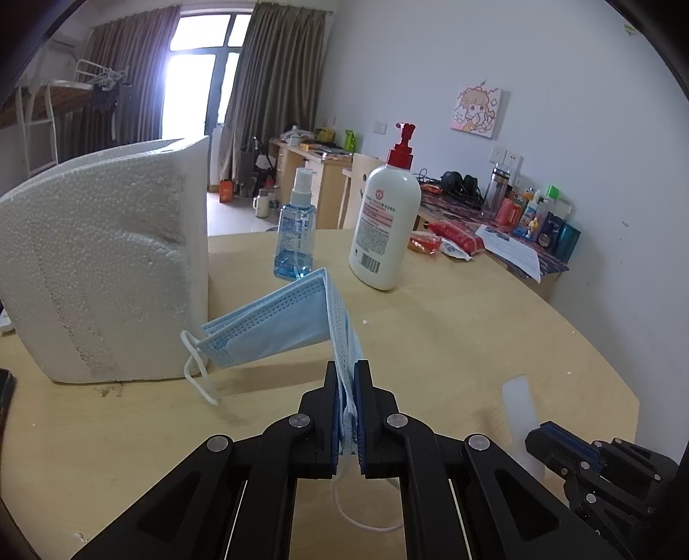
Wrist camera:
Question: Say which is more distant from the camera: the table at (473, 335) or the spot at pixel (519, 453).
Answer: table at (473, 335)

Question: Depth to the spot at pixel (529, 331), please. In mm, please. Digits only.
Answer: 316

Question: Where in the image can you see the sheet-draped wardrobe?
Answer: Sheet-draped wardrobe not visible.

